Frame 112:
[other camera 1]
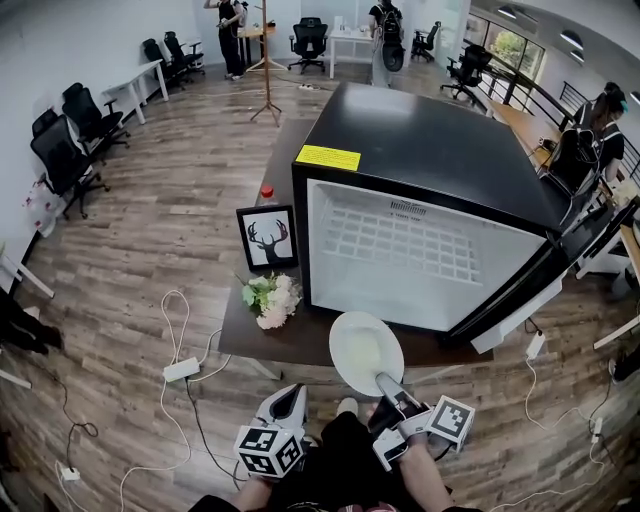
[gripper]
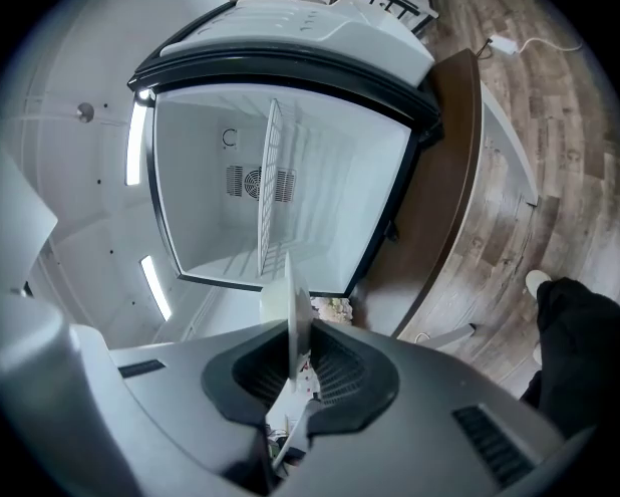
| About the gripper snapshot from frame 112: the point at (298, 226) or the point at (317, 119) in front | The point at (317, 119). |
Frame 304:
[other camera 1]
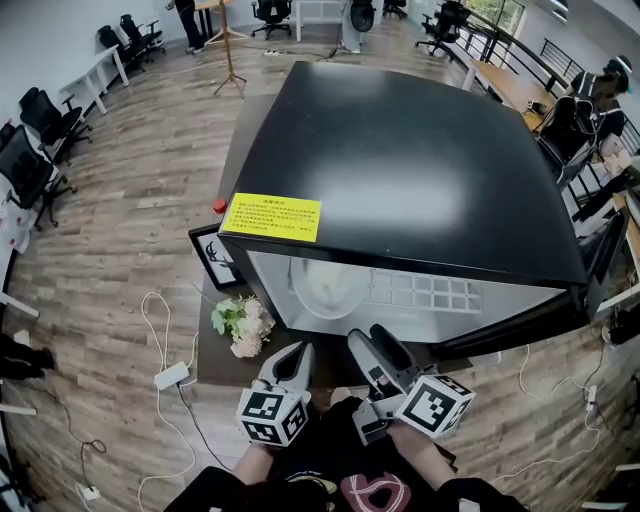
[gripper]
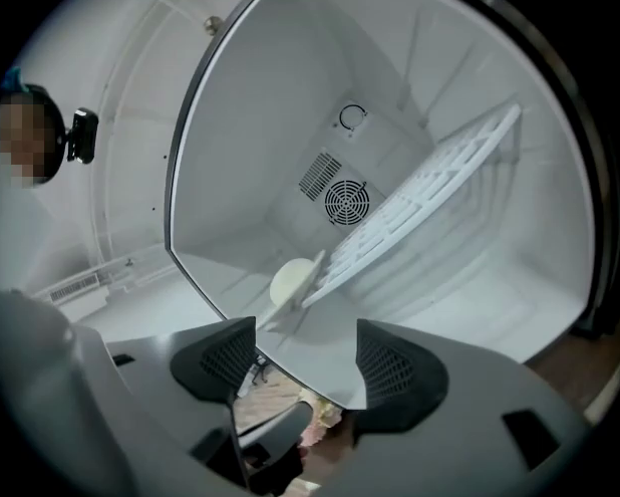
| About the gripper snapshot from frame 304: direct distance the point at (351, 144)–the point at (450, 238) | 245 mm. |
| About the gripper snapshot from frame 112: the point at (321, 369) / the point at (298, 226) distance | 436 mm. |
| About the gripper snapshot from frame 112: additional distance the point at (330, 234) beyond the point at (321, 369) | 413 mm. |
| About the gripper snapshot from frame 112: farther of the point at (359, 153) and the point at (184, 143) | The point at (359, 153). |
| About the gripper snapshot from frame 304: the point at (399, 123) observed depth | 179 mm. |
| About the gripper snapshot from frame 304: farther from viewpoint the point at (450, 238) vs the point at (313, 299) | The point at (450, 238). |
